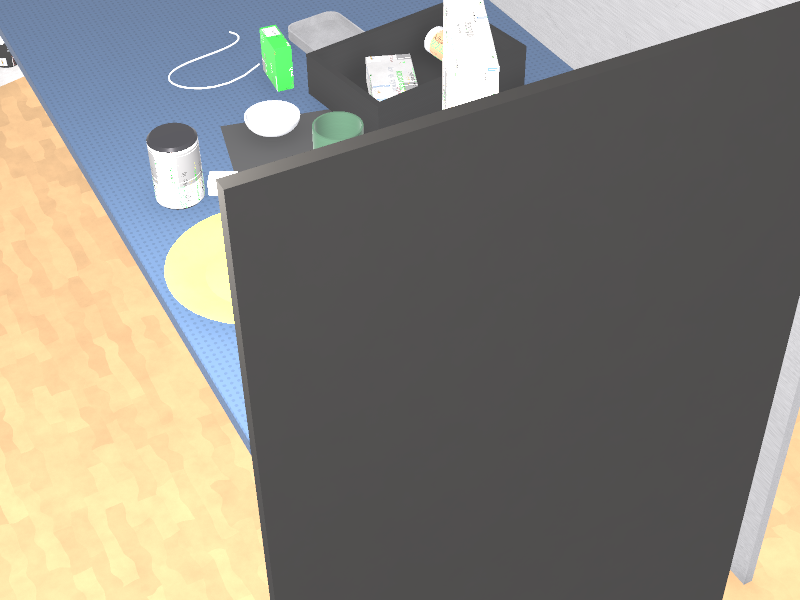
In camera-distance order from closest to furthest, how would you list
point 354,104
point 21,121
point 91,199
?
point 354,104 < point 91,199 < point 21,121

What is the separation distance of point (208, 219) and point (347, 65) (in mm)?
443

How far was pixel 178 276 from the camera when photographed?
70.09 inches

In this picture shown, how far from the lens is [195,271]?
1799mm

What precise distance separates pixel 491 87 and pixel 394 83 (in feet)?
1.289

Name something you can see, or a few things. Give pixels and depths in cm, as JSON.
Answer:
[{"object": "can", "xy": [176, 165], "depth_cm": 186.4}, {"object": "box", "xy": [276, 58], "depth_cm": 212.1}]

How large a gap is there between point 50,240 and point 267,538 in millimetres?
1877

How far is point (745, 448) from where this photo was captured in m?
2.065

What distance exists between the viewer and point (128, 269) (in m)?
3.197

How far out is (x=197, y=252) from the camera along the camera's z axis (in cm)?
182.6

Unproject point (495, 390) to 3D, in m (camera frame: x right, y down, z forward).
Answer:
(0.122, 0.116, 1.659)

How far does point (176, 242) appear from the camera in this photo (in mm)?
1830

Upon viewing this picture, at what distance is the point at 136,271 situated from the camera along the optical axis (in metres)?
3.190

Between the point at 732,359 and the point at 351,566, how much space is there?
2.073ft

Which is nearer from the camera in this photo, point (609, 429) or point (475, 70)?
point (475, 70)

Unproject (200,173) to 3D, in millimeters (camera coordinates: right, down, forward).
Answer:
(-294, -186, 1907)

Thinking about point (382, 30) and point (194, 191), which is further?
point (382, 30)

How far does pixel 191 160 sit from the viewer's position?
1874 millimetres
